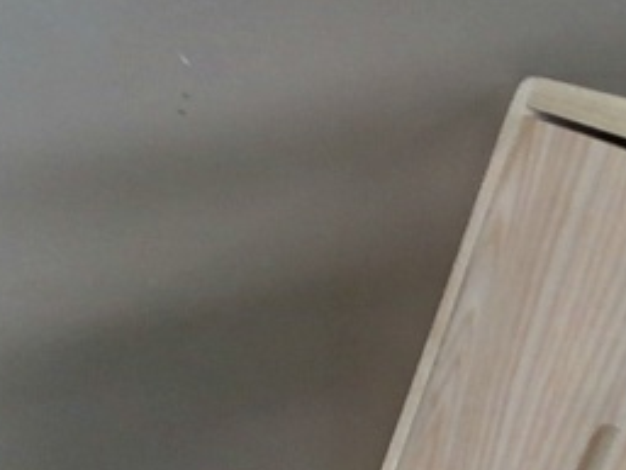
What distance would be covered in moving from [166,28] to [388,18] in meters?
0.101

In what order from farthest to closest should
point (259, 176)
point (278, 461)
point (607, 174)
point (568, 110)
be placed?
point (278, 461), point (259, 176), point (568, 110), point (607, 174)

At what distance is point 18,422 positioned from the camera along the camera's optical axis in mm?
438

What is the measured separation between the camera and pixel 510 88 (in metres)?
0.463

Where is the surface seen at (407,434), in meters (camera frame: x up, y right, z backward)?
(-0.099, 0.046, -0.474)

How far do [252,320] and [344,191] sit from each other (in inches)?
3.00

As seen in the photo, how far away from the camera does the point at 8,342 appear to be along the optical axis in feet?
1.397

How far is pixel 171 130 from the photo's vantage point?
0.421 metres

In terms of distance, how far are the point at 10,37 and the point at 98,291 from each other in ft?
0.395

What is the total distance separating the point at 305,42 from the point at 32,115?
4.94 inches

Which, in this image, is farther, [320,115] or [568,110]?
[320,115]

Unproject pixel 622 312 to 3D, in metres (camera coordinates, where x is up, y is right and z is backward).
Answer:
(-0.027, 0.106, -0.340)

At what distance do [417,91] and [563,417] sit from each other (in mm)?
168

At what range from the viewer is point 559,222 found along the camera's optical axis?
1.281ft

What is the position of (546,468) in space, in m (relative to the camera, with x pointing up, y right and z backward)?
(-0.087, 0.086, -0.361)

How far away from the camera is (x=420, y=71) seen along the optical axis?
0.447 metres

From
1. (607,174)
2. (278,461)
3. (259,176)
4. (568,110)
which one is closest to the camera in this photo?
(607,174)

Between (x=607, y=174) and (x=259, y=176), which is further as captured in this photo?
(x=259, y=176)

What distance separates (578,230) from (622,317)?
4.9 cm

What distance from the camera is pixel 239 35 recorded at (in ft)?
1.373

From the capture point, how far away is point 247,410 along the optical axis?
47.0 centimetres

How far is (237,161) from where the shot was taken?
434 millimetres
